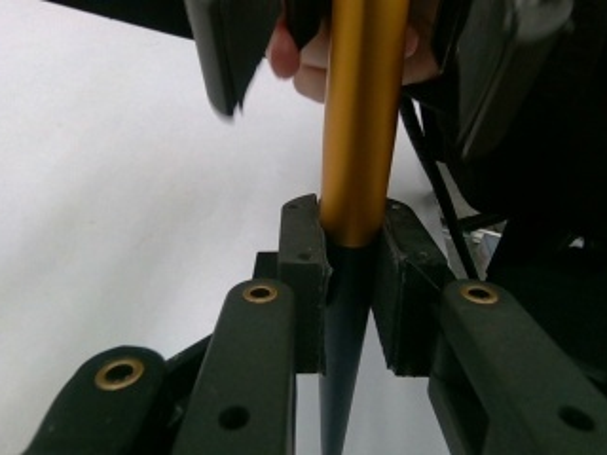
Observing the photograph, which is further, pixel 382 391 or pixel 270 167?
pixel 270 167

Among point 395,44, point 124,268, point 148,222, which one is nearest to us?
point 395,44

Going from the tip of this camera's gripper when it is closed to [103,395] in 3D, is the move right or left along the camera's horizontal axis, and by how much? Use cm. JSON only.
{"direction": "left", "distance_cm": 3.7}

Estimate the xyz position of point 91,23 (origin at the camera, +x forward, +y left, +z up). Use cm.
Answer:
(44.6, 23.3, 22.5)

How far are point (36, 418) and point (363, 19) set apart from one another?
18.9 centimetres

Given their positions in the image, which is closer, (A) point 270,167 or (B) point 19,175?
(B) point 19,175

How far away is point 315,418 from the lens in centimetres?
19.1

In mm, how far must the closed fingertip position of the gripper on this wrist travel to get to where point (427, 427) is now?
138

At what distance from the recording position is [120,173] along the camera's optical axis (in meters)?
0.283

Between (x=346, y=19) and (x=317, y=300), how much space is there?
2.05 inches

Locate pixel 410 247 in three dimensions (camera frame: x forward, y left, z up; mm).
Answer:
(83, -22, -4)

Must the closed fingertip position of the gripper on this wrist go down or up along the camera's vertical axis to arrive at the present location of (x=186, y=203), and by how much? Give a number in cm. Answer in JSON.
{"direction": "up", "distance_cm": 2.2}

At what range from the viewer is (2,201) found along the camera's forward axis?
241 millimetres

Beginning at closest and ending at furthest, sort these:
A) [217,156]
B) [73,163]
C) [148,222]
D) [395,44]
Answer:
[395,44], [148,222], [73,163], [217,156]

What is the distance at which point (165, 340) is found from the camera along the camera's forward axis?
0.202m

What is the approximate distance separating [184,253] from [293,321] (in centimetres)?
19.2

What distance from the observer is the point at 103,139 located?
306 millimetres

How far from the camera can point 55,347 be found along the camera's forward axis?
7.35 inches

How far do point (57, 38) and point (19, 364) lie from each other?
1.167ft

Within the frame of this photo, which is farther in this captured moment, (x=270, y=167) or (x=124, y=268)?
(x=270, y=167)

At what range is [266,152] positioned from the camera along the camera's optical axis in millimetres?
343

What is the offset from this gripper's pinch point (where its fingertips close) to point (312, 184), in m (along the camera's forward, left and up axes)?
(0.211, 0.003, 0.040)

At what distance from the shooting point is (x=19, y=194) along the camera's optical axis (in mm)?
249

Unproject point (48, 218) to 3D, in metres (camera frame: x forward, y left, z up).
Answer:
(0.240, 0.151, 0.005)

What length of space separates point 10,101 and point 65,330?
0.727 ft

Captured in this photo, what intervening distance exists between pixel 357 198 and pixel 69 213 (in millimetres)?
221

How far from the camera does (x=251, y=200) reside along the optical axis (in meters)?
0.294
